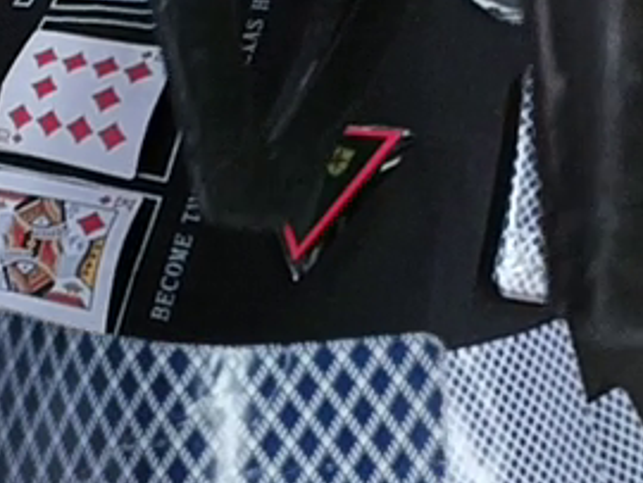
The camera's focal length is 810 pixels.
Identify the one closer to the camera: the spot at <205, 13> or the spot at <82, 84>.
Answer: The spot at <205, 13>
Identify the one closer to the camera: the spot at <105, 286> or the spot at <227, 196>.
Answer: The spot at <227, 196>
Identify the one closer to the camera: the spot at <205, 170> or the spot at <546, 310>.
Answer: The spot at <205, 170>
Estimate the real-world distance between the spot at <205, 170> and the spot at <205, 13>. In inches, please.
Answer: 0.9 inches
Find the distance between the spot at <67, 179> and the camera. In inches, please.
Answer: 13.1 inches
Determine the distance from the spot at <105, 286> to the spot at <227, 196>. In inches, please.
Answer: 7.9 inches
